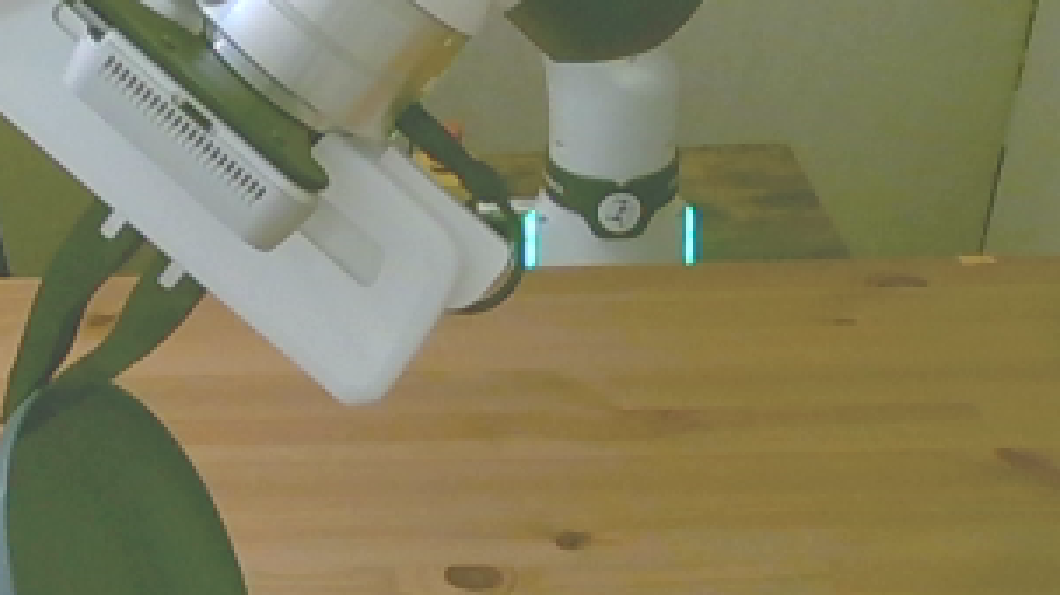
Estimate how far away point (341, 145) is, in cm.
45.4
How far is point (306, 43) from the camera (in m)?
0.42
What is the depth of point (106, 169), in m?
0.47
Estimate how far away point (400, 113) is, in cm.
45.3
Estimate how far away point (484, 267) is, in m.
0.47
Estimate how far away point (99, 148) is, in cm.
46.9
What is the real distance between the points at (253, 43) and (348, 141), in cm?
4.8
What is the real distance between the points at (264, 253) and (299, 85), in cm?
6.6
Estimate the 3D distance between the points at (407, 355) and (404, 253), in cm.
3.6
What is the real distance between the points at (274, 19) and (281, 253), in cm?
8.3
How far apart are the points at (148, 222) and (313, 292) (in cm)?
6.4
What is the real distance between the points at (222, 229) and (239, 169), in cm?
2.2
